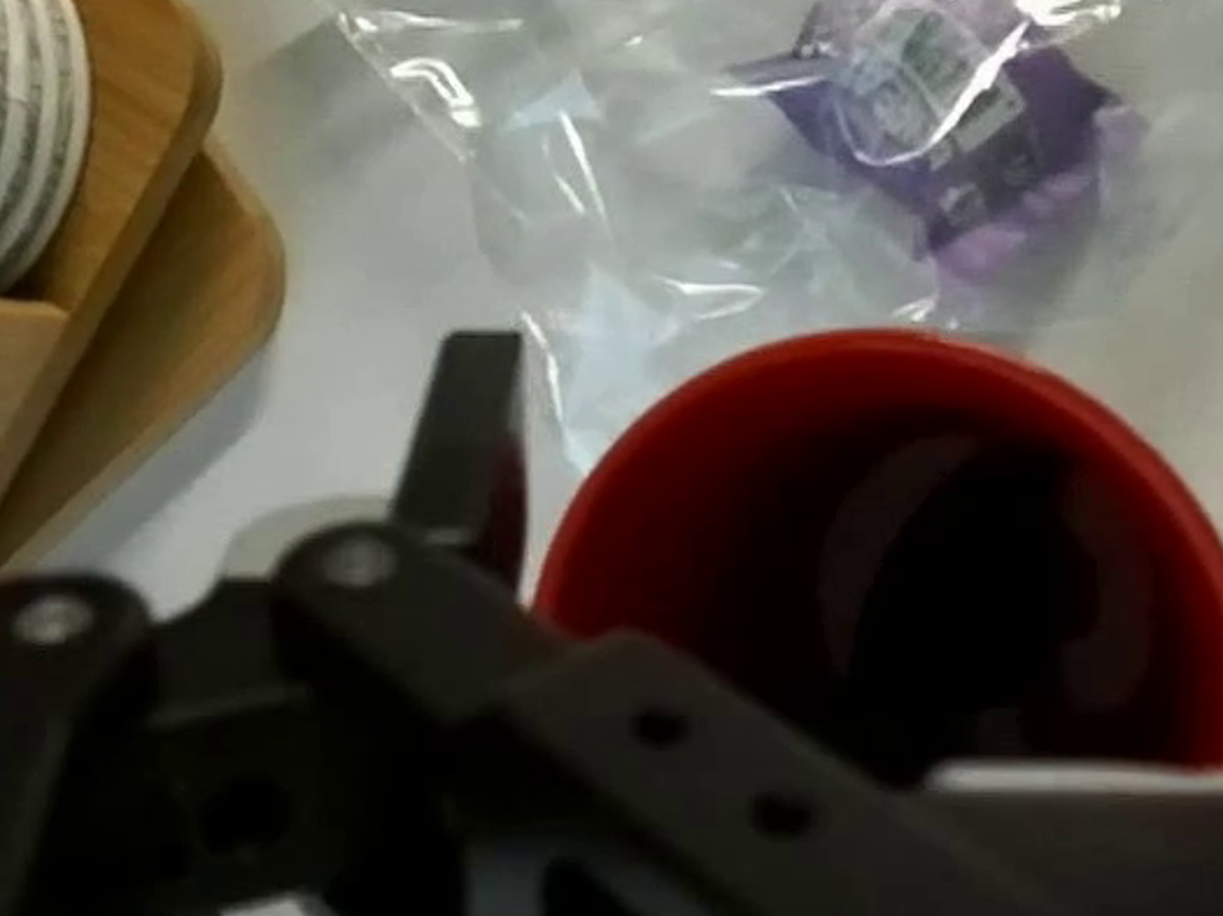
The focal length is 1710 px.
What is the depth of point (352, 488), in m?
0.346
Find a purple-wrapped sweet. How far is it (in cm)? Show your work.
Position in the image: (928, 87)
Opposite edges: (870, 183), (1031, 18)
Span in the image = √((1031 − 870)² + (183 − 18)²) = 231 px
True span ≈ 4.0 cm
Distance = focal length × true span ÷ span in the image = 1710 × 4.0 ÷ 231 = 29.6 cm
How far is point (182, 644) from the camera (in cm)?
11.4
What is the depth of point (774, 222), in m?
0.323
